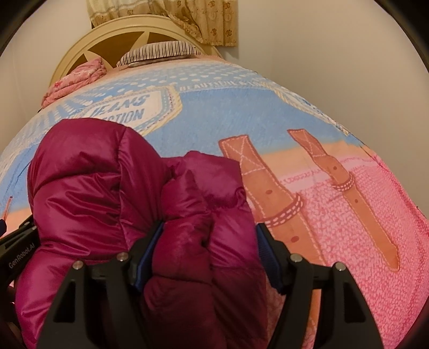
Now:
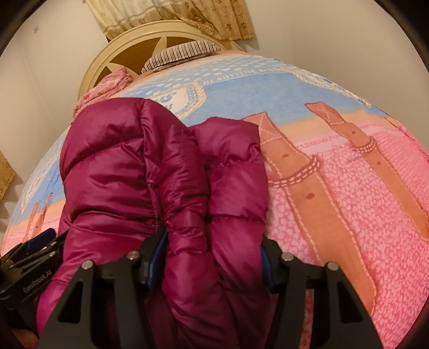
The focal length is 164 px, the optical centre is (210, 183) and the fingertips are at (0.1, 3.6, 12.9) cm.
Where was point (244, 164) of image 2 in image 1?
[231, 211]
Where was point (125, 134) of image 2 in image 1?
[100, 166]
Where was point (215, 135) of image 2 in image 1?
[198, 175]
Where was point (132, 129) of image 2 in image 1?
[108, 162]
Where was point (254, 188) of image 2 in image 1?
[243, 238]
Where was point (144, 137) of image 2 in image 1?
[121, 174]
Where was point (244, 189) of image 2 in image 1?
[233, 239]
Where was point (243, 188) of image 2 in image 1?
[233, 238]
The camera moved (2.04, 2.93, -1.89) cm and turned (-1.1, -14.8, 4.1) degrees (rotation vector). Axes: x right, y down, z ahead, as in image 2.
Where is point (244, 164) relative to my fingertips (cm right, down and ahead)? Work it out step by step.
Match in image 1: (231, 211)
Lens distortion: small
Corrected for the turn = (231, 211) rotated by (1.1, 14.8, -4.1) degrees = (278, 206)
Shift in y = 206 - 164 = 42 px
Pixels from centre = 206 - 183 = 23 px
Depth = (focal length · move down - pixels from centre · move ahead) / shift = (164 · 2.93 - 23 · (-1.89)) / 42 = (480.52 - (-43.47)) / 42 = 523.99 / 42 = 12.5 cm
Right of the camera = (x - centre x) · depth / focal length = (244 - 210) · 12.5 / 164 = 2.6 cm
Down from the camera = (y - centre y) · depth / focal length = (164 - 183) · 12.5 / 164 = -1.4 cm
Offset = (right, down, depth) - fingertips = (2.6, -1.4, 12.5) - (0.1, 3.6, 12.9) = (2.5, -5.0, -0.4) cm
Between the fingers? no
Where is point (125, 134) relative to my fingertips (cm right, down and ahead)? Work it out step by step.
Match in image 1: (100, 166)
Lens distortion: too large to triangulate
Estimated depth ≈ 11.2 cm
Right of the camera ≈ -6.6 cm
Down from the camera ≈ -3.8 cm
Offset = (right, down, depth) - fingertips = (-6.6, -3.8, 11.2) - (0.1, 3.6, 12.9) = (-6.7, -7.4, -1.7) cm
Between the fingers? no
